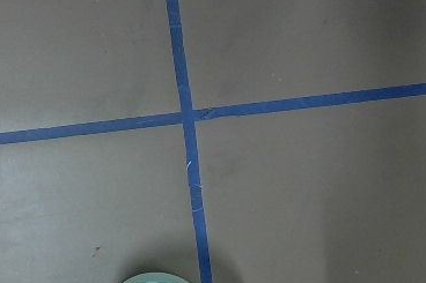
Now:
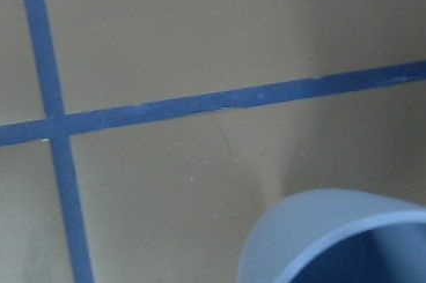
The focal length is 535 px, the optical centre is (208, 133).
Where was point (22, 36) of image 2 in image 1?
out of view
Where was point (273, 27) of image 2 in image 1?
out of view
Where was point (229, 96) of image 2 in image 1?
out of view
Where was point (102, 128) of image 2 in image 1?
out of view
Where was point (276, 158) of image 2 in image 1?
out of view
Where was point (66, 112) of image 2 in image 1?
out of view
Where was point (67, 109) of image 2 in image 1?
out of view
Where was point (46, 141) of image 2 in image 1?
out of view
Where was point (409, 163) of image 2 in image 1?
out of view
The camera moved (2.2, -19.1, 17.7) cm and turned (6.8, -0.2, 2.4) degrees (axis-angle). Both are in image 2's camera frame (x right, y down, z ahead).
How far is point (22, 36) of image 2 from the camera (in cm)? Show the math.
In image 1: out of view, so can't triangulate
Depth by eye ≈ 25.7 cm
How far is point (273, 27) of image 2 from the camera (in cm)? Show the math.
In image 1: out of view, so can't triangulate
Depth by eye ≈ 26.0 cm
